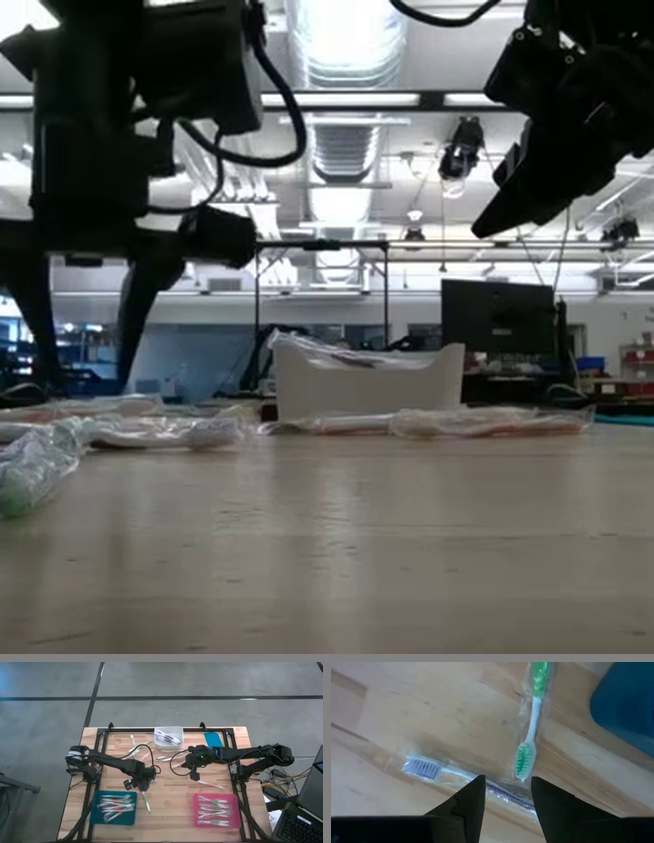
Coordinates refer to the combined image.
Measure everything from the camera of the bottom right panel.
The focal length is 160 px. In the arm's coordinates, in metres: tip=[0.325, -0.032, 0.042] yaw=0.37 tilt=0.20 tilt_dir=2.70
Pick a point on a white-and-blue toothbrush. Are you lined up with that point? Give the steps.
White-and-blue toothbrush: at (425, 768)
Going straight down, the gripper lands at: (511, 768)
Error right in the picture: about -0.072 m
Error up in the picture: about 0.001 m
Picture right, in the arm's axes = (cos(yaw), sin(yaw)) = (cos(0.37), sin(0.37)) = (0.932, 0.362)
Picture up, in the arm's axes = (-sin(yaw), cos(yaw)) = (-0.362, 0.932)
Move = error right * picture right + error up * picture up = -0.072 * (0.932, 0.362) + 0.001 * (-0.362, 0.932) = (-0.067, -0.025) m
Goal = tip + move = (0.325, -0.032) + (-0.067, -0.025) = (0.258, -0.057) m
Length of the move = sqrt((-0.067)^2 + (-0.025)^2) = 0.072 m
Lined up (within 0.02 m)? 0.072 >= 0.02, so no
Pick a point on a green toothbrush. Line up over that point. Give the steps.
Green toothbrush: at (530, 737)
Going straight down, the gripper lands at: (511, 768)
Error right in the picture: about 0.016 m
Error up in the picture: about 0.026 m
Picture right, in the arm's axes = (cos(yaw), sin(yaw)) = (cos(0.37), sin(0.37)) = (0.932, 0.362)
Picture up, in the arm's axes = (-sin(yaw), cos(yaw)) = (-0.362, 0.932)
Move = error right * picture right + error up * picture up = 0.016 * (0.932, 0.362) + 0.026 * (-0.362, 0.932) = (0.006, 0.030) m
Goal = tip + move = (0.325, -0.032) + (0.006, 0.030) = (0.331, -0.002) m
Length of the move = sqrt(0.006^2 + 0.030^2) = 0.031 m
Lined up to begin with (within 0.02 m)? 0.031 >= 0.02, so no
